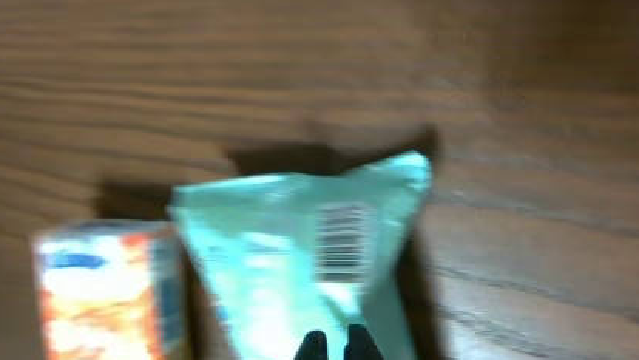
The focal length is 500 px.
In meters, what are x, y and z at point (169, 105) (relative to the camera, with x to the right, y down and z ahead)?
(-0.060, -0.029, 0.199)

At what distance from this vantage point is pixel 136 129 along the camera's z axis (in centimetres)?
20.8

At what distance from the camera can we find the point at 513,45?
0.149m

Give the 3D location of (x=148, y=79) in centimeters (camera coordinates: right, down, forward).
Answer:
(-6.8, -4.0, 20.1)

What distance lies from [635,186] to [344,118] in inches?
3.54

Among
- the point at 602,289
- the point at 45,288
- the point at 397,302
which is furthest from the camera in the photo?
the point at 45,288

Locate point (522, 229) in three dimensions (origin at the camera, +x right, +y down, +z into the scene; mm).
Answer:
(63, 15, 155)

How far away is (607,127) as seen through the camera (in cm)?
14.2

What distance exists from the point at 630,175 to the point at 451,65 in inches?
2.38

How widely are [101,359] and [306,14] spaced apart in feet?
0.492

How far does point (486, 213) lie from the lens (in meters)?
0.159

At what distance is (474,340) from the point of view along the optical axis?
6.54 inches

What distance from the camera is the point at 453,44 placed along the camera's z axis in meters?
0.155

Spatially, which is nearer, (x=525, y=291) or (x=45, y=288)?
(x=525, y=291)

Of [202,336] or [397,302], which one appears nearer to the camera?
[397,302]

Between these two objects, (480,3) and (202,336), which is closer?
(480,3)

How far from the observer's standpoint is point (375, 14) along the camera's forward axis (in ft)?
0.534

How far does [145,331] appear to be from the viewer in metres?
0.185

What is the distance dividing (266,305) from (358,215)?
40 mm

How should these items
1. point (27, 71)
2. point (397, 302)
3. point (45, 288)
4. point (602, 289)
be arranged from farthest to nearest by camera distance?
point (27, 71)
point (45, 288)
point (397, 302)
point (602, 289)

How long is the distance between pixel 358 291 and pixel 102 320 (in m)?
0.106

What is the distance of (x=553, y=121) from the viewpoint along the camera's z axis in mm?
147

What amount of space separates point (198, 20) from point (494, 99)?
111 millimetres
